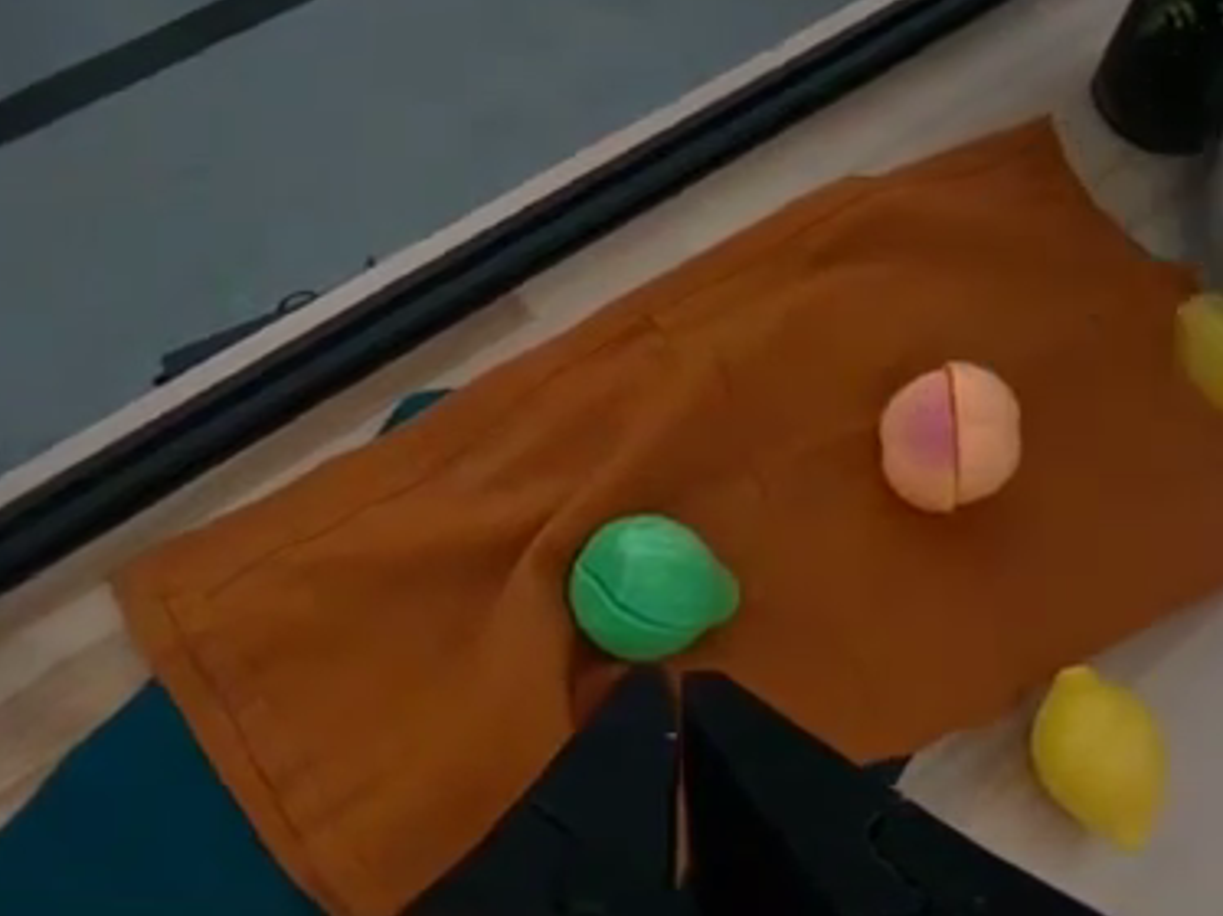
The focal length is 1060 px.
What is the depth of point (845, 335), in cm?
43.2
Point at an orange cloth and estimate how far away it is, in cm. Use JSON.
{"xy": [374, 665], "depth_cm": 37.2}
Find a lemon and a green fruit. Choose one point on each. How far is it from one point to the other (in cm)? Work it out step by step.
Lemon: at (1093, 727), depth ≈ 36.0 cm
Green fruit: at (652, 583), depth ≈ 35.2 cm
Offset across the image ≈ 16.0 cm
Depth offset = 36.0 − 35.2 = 0.8 cm
Distance = √(offset across the image² + depth offset²) = √(16.0² + 0.8²) = 16.0 cm
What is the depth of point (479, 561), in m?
0.386
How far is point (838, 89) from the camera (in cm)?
49.6
